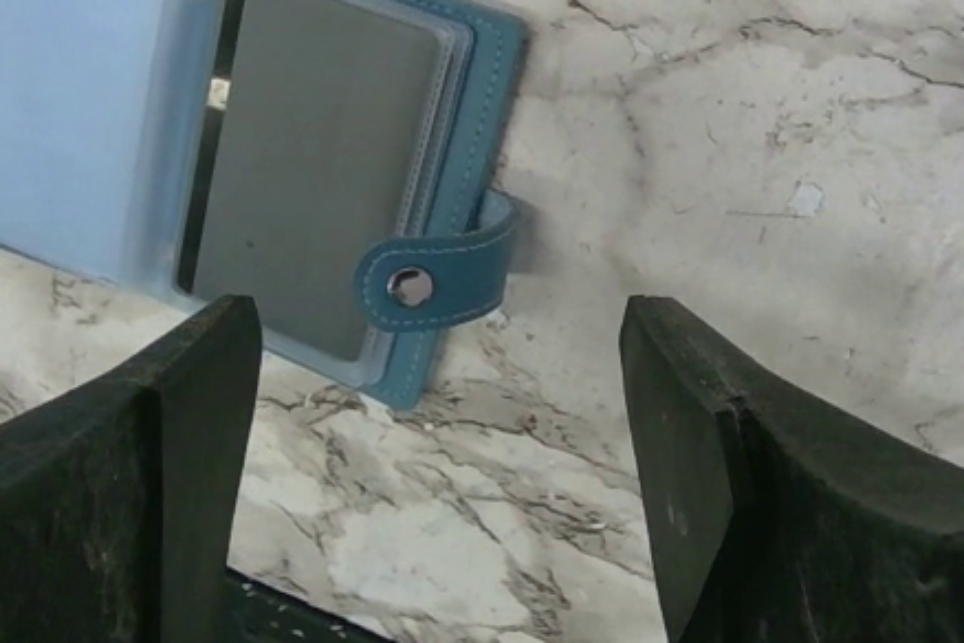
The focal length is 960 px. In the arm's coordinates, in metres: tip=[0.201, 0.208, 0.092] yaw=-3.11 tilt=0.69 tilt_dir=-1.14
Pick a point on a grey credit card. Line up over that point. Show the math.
Grey credit card: pixel (333, 71)
Spot straight below the gripper: (559, 194)
Gap right in the picture ≈ -0.051 m
Gap up in the picture ≈ 0.029 m
Picture right, in the arm's axes = (cos(yaw), sin(yaw)) = (cos(-3.11), sin(-3.11)) = (-1.000, -0.032)
Picture up, in the arm's axes = (-sin(yaw), cos(yaw)) = (0.032, -1.000)
Move = gap right × picture right + gap up × picture up = -0.051 × (-1.000, -0.032) + 0.029 × (0.032, -1.000) = (0.052, -0.027) m
Target = tip + move = (0.201, 0.208) + (0.052, -0.027) = (0.253, 0.181) m
Length of the move = √(0.052² + (-0.027)²) = 0.059 m
Already lined up (within 0.02 m)? 0.059 ≥ 0.02, so no
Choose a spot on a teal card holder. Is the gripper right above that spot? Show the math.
Teal card holder: pixel (203, 115)
Spot straight below the gripper: (559, 194)
Gap right in the picture ≈ -0.086 m
Gap up in the picture ≈ 0.017 m
Picture right, in the arm's axes = (cos(yaw), sin(yaw)) = (cos(-3.11), sin(-3.11)) = (-1.000, -0.032)
Picture up, in the arm's axes = (-sin(yaw), cos(yaw)) = (0.032, -1.000)
Move = gap right × picture right + gap up × picture up = -0.086 × (-1.000, -0.032) + 0.017 × (0.032, -1.000) = (0.087, -0.014) m
Target = tip + move = (0.201, 0.208) + (0.087, -0.014) = (0.288, 0.194) m
Length of the move = √(0.087² + (-0.014)²) = 0.088 m
Lined up (within 0.02 m)? 0.088 ≥ 0.02, so no
